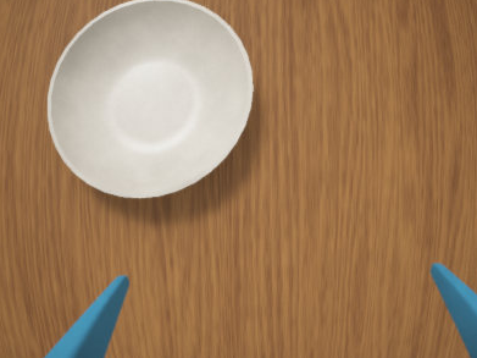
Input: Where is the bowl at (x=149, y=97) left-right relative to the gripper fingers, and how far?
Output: left 8.9 centimetres
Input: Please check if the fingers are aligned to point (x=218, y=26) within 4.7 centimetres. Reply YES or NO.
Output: NO
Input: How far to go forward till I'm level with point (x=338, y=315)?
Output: ~11.1 centimetres
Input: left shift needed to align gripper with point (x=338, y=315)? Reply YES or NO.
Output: NO
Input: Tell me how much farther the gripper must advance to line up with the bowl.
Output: ~15.5 centimetres
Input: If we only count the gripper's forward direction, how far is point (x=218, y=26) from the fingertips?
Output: ~15.4 centimetres
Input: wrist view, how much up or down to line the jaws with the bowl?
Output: up 4.3 centimetres
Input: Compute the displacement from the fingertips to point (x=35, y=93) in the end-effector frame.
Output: left 19.0 centimetres, up 6.0 centimetres, forward 15.1 centimetres
